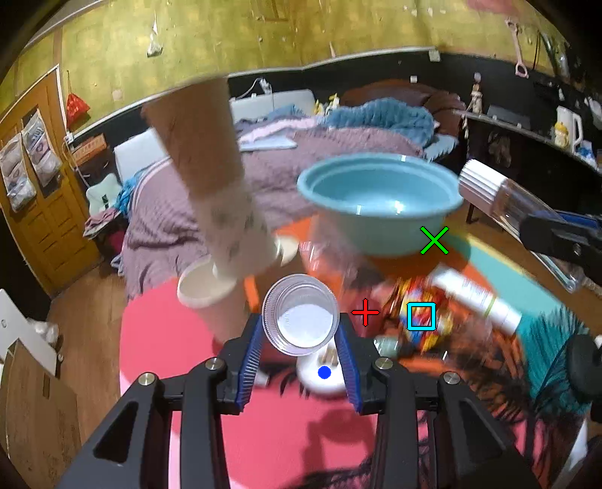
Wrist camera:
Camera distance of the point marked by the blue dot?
18.6 cm
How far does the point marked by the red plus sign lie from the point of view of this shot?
21.6 cm
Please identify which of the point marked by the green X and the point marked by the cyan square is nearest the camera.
the point marked by the cyan square
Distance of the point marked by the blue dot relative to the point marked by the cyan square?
10.9 cm
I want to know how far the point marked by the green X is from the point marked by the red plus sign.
21.6 cm
